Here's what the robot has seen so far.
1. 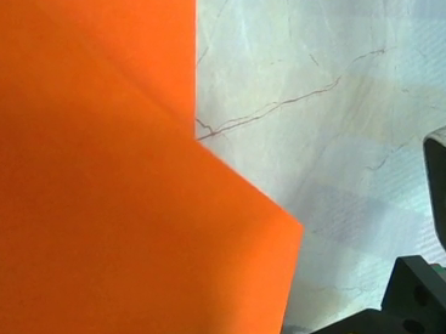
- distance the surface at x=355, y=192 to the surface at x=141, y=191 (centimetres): 13
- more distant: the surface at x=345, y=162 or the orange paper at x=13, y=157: surface at x=345, y=162
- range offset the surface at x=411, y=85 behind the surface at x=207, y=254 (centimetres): 12
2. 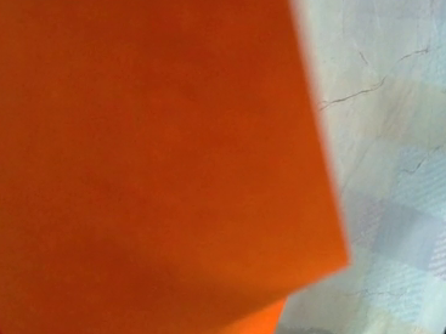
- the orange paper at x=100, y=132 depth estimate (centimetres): 6
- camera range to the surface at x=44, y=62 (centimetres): 6
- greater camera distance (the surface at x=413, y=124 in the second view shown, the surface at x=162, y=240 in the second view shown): surface at x=413, y=124 in the second view shown
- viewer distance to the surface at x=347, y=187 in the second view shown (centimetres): 15
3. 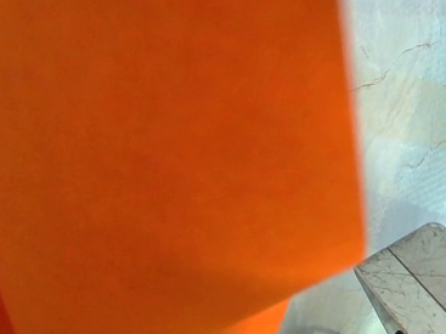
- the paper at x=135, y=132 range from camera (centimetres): 7
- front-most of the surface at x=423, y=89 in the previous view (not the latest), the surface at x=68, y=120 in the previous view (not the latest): surface at x=68, y=120 in the previous view (not the latest)
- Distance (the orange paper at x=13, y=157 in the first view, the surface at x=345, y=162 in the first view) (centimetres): 13
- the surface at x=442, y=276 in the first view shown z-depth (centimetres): 16
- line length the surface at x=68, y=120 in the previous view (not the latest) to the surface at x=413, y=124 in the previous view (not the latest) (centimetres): 15
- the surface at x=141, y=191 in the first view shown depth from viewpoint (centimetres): 8
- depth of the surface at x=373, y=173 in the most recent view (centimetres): 16
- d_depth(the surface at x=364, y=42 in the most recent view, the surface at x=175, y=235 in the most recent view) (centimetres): 5
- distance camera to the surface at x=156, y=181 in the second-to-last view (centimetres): 7
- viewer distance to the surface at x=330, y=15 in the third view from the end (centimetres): 13
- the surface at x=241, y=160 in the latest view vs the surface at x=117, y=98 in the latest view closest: surface at x=117, y=98 in the latest view
